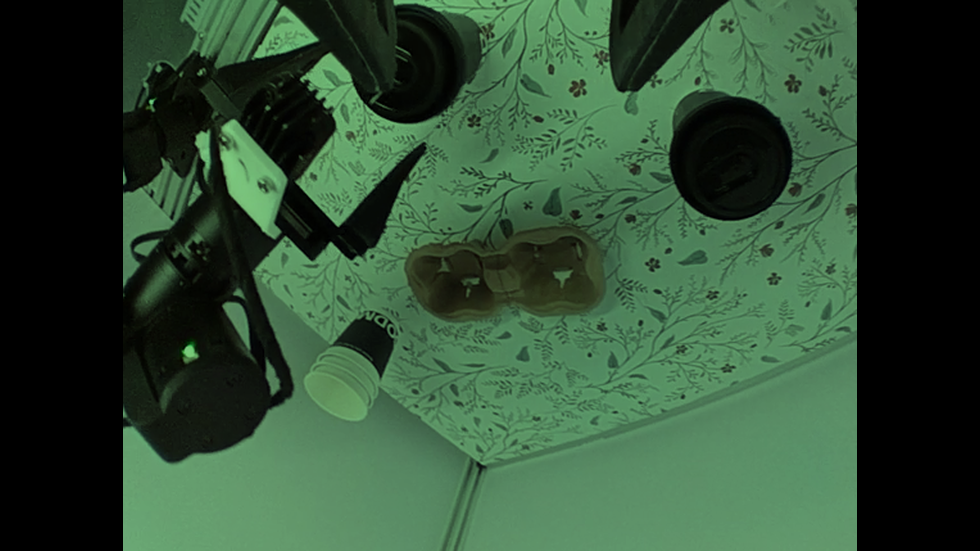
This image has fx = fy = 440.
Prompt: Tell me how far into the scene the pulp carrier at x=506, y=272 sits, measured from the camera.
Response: approximately 44.6 cm

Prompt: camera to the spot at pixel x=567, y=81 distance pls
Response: approximately 36.0 cm

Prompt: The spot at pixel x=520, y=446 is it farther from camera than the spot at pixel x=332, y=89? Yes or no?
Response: yes

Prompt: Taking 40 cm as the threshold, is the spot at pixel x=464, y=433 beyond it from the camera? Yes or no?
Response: yes

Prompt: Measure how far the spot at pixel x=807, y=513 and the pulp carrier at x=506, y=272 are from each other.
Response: approximately 43.2 cm

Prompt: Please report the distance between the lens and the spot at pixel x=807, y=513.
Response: approximately 33.9 cm

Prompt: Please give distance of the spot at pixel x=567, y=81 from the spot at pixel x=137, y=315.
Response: approximately 37.0 cm

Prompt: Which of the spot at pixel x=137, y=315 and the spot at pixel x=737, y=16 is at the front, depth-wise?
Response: the spot at pixel x=137, y=315

